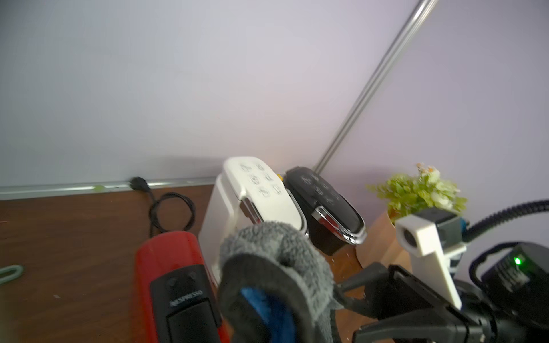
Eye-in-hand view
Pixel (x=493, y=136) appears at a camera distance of 49.5 cm.
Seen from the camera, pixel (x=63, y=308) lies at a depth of 30.4 cm.
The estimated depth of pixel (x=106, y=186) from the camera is 46.9 cm.
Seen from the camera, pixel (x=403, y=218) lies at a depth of 19.6 cm.
